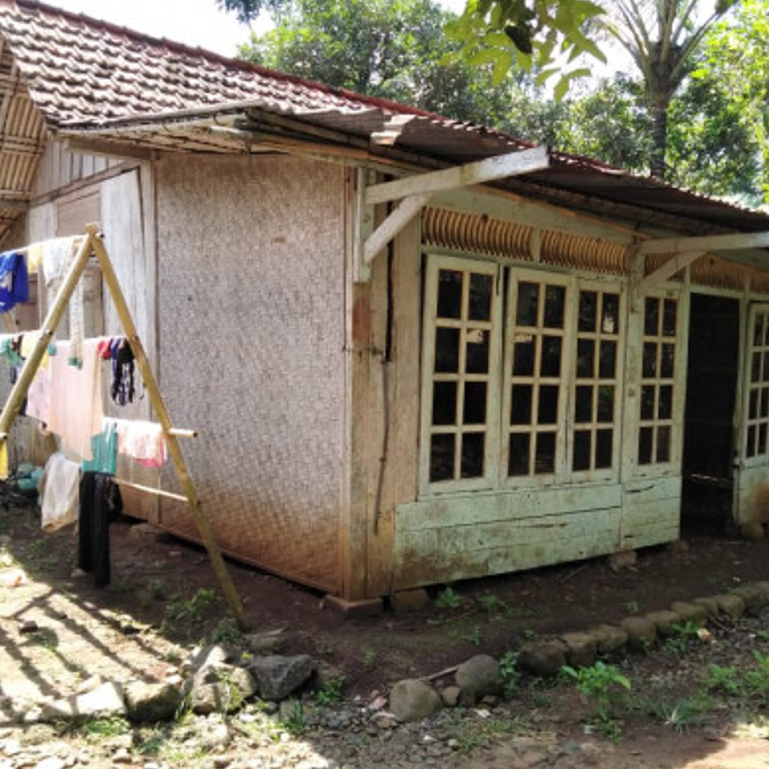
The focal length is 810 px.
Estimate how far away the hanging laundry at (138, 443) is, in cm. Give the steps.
Opposite edges: (117, 445), (166, 445)
Actual size ~ 27.0 cm
Size in pixels = 166 - 117 = 49 px
Distance from the camera = focal length * actual size / size in pixels = 810 * 27.0 / 49 = 446.3 cm
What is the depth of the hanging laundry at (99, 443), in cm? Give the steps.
Opposite edges: (105, 417), (99, 474)
Actual size ~ 31.7 cm
Size in pixels = sqrt((105 - 99)**2 + (474 - 417)**2) = 57 px
Distance from the camera = focal length * actual size / size in pixels = 810 * 31.7 / 57 = 450.5 cm
